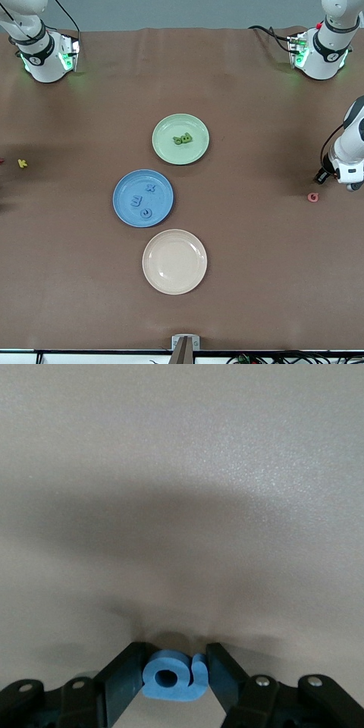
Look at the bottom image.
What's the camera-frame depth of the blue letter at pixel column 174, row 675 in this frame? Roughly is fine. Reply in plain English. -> Along the camera's viewing axis, the blue letter at pixel column 174, row 675 is 15 centimetres out.
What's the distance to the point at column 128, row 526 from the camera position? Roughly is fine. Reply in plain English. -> Measured from the camera, the point at column 128, row 526 is 14 centimetres away.
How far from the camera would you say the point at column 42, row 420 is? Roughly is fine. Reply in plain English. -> Relative to the camera, the point at column 42, row 420 sits at a depth of 13 centimetres.
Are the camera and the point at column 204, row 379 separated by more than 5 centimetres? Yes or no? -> yes
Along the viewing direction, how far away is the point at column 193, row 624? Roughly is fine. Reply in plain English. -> The depth of the point at column 193, row 624 is 14 centimetres.
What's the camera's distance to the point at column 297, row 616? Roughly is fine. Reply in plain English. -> The estimated depth of the point at column 297, row 616 from the camera is 14 centimetres.
